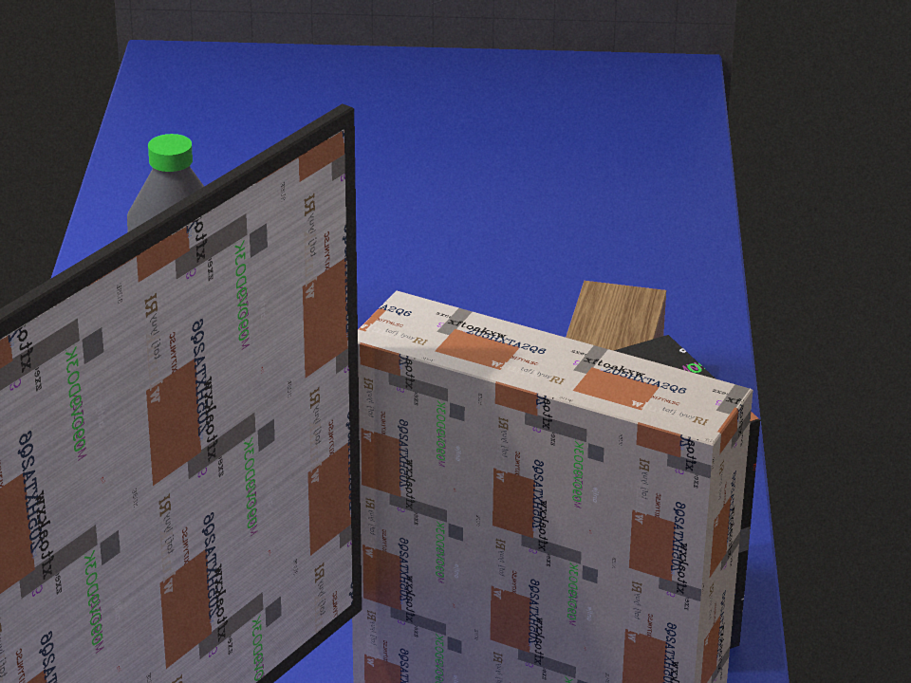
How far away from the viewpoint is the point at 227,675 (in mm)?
1350

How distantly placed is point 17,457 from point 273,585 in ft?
0.829

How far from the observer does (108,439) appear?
46.92 inches

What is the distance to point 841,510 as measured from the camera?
10.554 feet

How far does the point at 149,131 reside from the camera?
2133 mm

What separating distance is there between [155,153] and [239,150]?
390 millimetres

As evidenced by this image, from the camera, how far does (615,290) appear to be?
178.3 centimetres

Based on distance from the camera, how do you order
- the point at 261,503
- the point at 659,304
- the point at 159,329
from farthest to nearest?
the point at 659,304 > the point at 261,503 > the point at 159,329

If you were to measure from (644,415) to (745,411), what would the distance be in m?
0.058

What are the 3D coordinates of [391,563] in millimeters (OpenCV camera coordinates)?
(-36, 126, 1428)

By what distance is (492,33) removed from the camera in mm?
2259

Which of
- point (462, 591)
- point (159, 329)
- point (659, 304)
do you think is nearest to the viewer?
point (159, 329)

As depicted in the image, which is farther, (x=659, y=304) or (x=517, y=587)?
(x=659, y=304)

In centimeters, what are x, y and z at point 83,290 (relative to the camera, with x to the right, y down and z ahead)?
(-16.8, -2.3, 113.8)

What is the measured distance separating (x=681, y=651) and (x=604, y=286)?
475 millimetres

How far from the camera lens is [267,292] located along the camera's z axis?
1258 mm

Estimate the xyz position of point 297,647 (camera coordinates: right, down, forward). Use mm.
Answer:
(-88, 170, 1400)

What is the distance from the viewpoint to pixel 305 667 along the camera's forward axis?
1559 millimetres

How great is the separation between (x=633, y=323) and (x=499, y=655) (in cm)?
38.7

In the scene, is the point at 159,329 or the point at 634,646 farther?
the point at 634,646

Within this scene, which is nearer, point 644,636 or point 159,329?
point 159,329

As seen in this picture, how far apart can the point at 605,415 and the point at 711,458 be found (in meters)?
0.060

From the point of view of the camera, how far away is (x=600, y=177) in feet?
6.803
